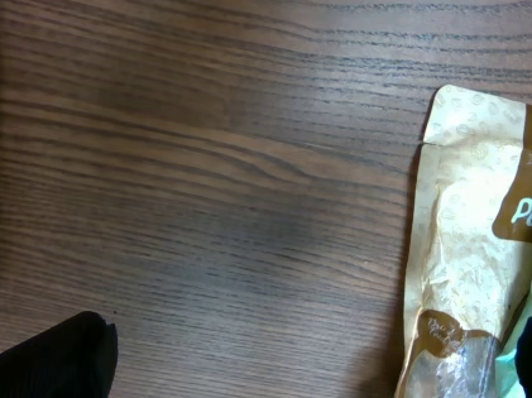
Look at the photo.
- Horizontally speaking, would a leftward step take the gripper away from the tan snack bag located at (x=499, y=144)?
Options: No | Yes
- Yes
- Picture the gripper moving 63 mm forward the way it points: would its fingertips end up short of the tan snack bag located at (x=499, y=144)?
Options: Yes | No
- Yes
